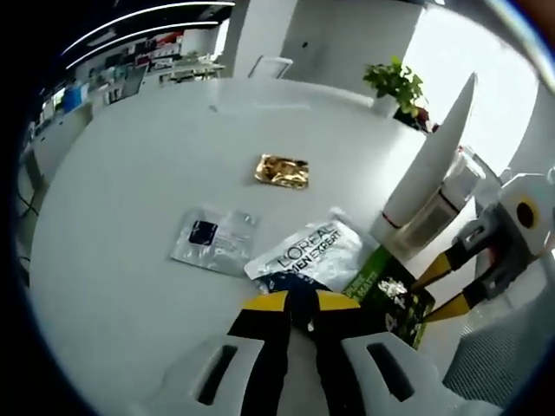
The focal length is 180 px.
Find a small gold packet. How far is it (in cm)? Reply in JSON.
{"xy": [286, 172], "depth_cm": 22.0}
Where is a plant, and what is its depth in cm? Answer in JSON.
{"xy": [395, 80], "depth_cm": 64.3}
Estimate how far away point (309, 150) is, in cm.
27.7
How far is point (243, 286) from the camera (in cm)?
12.1
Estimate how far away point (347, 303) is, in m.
0.083
